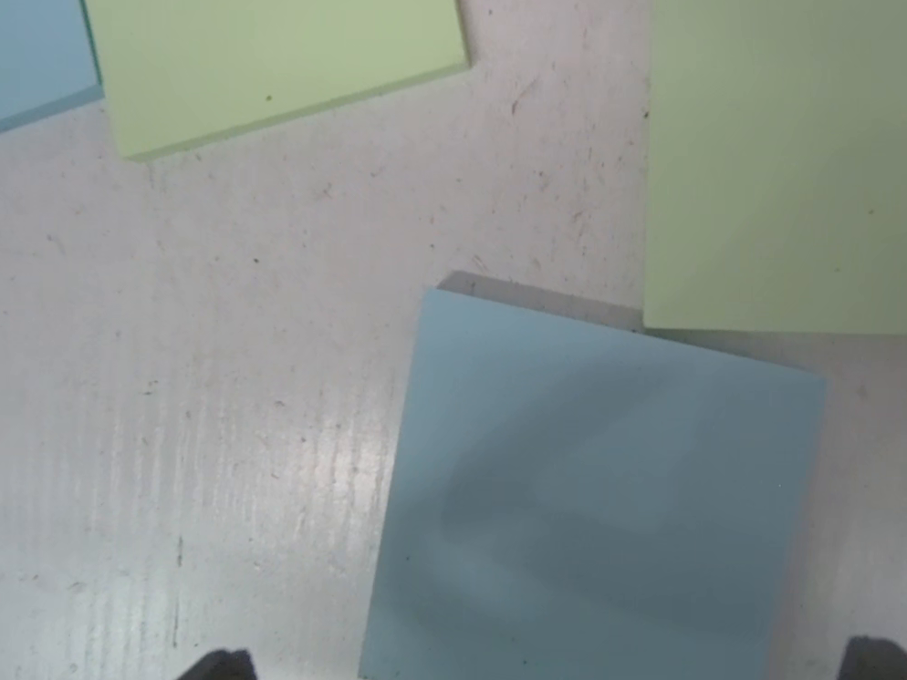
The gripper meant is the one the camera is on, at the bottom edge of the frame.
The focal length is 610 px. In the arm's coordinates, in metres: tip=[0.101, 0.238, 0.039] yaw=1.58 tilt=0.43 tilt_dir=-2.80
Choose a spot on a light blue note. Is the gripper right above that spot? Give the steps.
Light blue note: pixel (605, 459)
Where the gripper would land: (537, 597)
Gap right in the image ~ 0.012 m
Gap up in the image ~ 0.025 m
Image right, in the arm's axes = (cos(yaw), sin(yaw)) = (cos(1.58), sin(1.58)) = (-0.009, 1.000)
Image up, in the arm's axes = (-sin(yaw), cos(yaw)) = (-1.000, -0.009)
Move = gap right * image right + gap up * image up = 0.012 * (-0.009, 1.000) + 0.025 * (-1.000, -0.009) = (-0.025, 0.012) m
Goal = tip + move = (0.101, 0.238) + (-0.025, 0.012) = (0.076, 0.250) m
Length of the move = sqrt((-0.025)**2 + 0.012**2) = 0.028 m
Lined up (within 0.02 m)? 0.028 >= 0.02, so no
